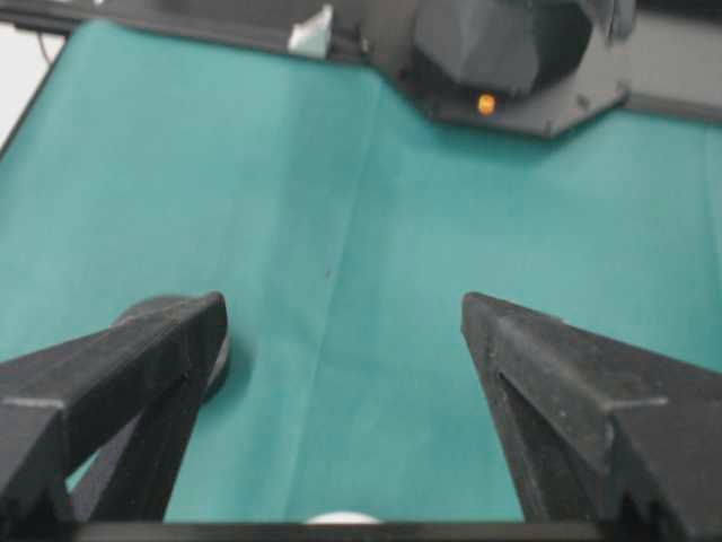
[request] Note to self: check how much farther point (149, 174) is from the camera than point (108, 368). (Unit: millimeters)
[reply] Around 366mm
[request] Note to self: check how much farther point (492, 287) is from the camera than point (564, 453). (Unit: millimeters)
[reply] Around 322mm
[request] Note to self: check how much farther point (184, 93) is from the camera than point (192, 463). (Unit: millimeters)
[reply] Around 135mm
[request] What's the depth of point (280, 451) in this frame in millimeters?
[reply] Around 380mm
[request] Between point (149, 174) and point (564, 453), what's the distance in millimeters?
[reply] Around 395mm
[request] How far apart are point (492, 287) and point (192, 463) in real space, point to point in millimeters?
[reply] Around 201mm
